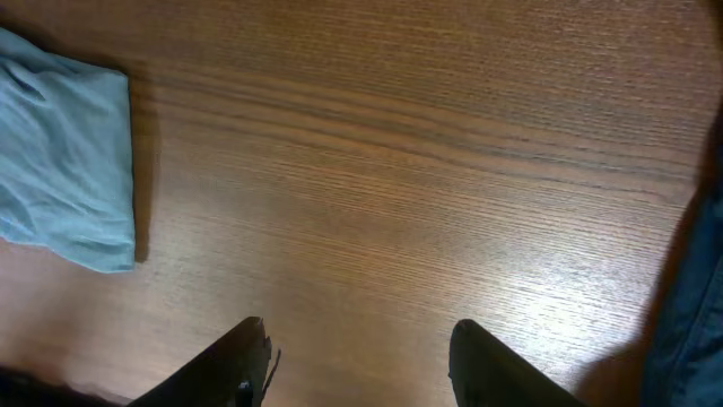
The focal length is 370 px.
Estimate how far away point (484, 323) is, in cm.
24.9
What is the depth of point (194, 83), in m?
0.230
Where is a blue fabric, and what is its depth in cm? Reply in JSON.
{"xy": [66, 179], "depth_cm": 24.5}
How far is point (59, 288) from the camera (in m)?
0.333
